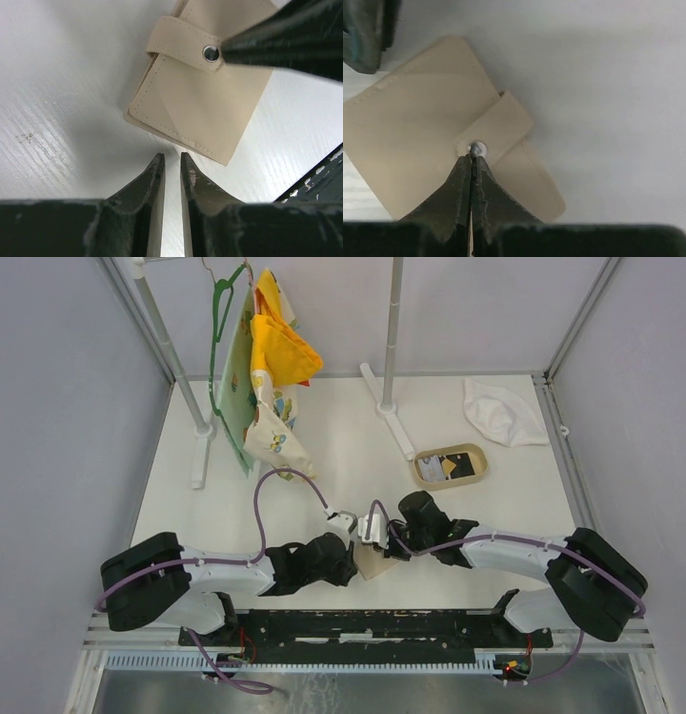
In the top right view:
Please say whether the card holder seen at (404, 139) lies to the right of the robot's hand.
no
How far does the hand need to go straight ahead to be even with the card holder seen at (404, 139) (cm)? Digits only.
1.4
